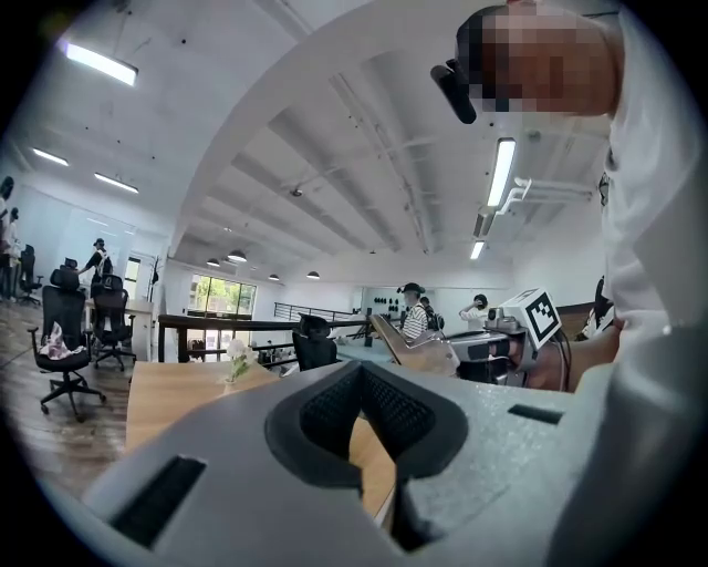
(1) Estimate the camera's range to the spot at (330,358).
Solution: 1.10 meters
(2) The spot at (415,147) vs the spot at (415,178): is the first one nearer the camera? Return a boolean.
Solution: true
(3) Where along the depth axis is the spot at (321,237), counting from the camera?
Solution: 5.65 meters
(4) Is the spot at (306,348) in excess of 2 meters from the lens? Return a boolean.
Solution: false
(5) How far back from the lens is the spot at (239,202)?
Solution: 3.64 meters
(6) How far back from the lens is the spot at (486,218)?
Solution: 2.24 meters
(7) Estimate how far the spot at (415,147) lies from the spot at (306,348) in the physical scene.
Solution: 2.87 meters
